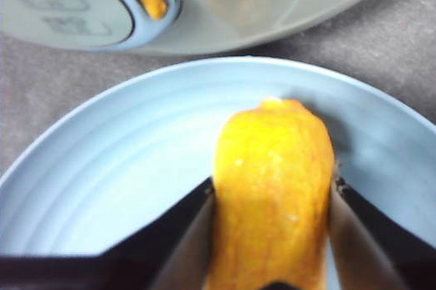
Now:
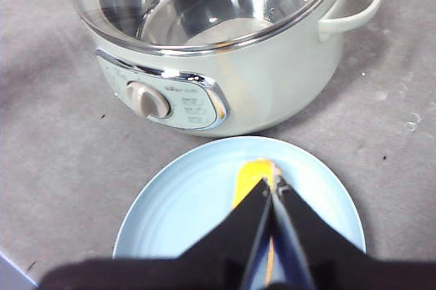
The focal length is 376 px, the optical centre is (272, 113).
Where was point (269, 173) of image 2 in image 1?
[301, 166]
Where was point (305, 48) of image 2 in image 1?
out of view
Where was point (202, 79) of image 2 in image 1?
out of view
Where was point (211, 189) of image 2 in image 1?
[161, 182]
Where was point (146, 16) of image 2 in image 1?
out of view
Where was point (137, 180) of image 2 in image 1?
[2, 148]
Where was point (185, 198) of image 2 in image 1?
[102, 203]
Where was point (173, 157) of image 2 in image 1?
[77, 95]
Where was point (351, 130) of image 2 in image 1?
out of view
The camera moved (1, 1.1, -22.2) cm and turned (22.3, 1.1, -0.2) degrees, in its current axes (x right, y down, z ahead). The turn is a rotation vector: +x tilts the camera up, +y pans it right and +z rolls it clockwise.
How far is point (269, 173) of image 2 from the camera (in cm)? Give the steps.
In image 1: (301, 166)
Lens distortion: small
With the camera's turn undone = (301, 166) rotated by (-22.3, -1.1, 0.2) degrees = (297, 333)
Shift in y = 333 - 173 = 160 px
Pixels from centre = 333 - 113 = 220 px
Depth = (focal length * move down - pixels from centre * move ahead) / shift = (376 * 1.1 - 220 * (-22.2)) / 160 = (413.6 - (-4884)) / 160 = 5297.6 / 160 = 33.1 cm
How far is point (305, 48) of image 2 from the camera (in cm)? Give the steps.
In image 1: out of view, so can't triangulate
Depth by eye: about 30.5 cm
